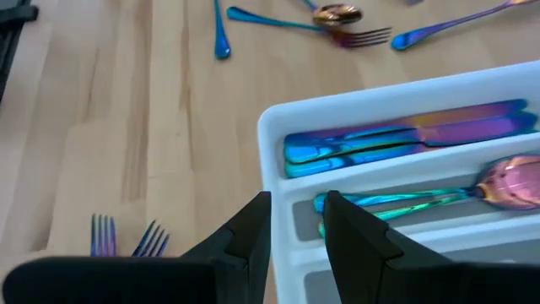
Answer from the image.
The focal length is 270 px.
Query: After going 0.2 metres forward, am I still short of the spoon seen at (506,181)? Write 1 for yes and 0 for no.
Result: 0
Query: What's the lateral misalignment of the spoon seen at (506,181) relative to the jaws? Round it. Tell me briefly.
Result: Around 0.18 metres right.
